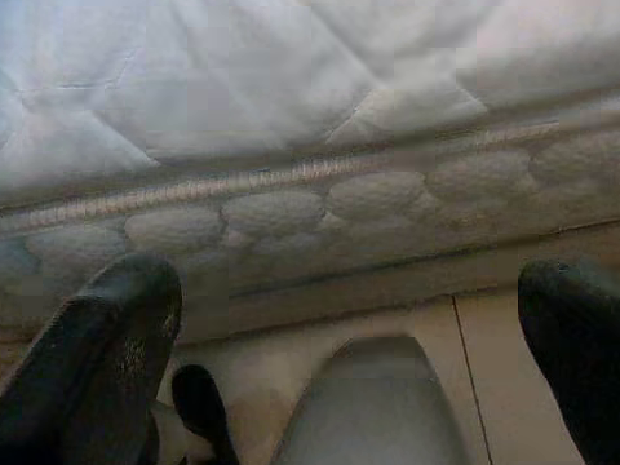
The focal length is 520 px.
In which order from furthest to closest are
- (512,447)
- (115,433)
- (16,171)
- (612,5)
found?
(512,447)
(16,171)
(612,5)
(115,433)

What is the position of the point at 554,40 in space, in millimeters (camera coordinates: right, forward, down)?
(126, 266, -99)

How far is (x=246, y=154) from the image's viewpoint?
313 mm

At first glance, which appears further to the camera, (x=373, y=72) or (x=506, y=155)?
(x=506, y=155)

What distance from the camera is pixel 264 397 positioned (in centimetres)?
74.9

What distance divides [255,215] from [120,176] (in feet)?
0.322

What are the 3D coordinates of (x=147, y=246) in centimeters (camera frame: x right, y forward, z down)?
(-12.3, 39.2, 1.0)

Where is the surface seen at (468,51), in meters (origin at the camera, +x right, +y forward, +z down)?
(0.081, 0.267, -0.093)

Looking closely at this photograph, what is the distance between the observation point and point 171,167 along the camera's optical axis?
0.316 metres

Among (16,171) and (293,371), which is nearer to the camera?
(16,171)

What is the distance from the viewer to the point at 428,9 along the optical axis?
0.257 metres

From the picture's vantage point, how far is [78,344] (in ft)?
0.218

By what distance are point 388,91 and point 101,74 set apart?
0.152 metres

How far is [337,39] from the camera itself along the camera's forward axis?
0.865 feet

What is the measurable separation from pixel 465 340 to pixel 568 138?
0.424 metres

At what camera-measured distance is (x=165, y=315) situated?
94 millimetres

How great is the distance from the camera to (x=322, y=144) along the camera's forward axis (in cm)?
31.2

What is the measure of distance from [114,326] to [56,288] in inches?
16.81

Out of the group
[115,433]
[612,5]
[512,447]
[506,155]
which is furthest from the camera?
[512,447]

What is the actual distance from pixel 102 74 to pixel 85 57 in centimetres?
1.2

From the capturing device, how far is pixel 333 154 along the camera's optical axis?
324 millimetres

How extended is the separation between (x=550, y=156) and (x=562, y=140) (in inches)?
0.81

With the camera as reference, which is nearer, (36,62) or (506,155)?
(36,62)
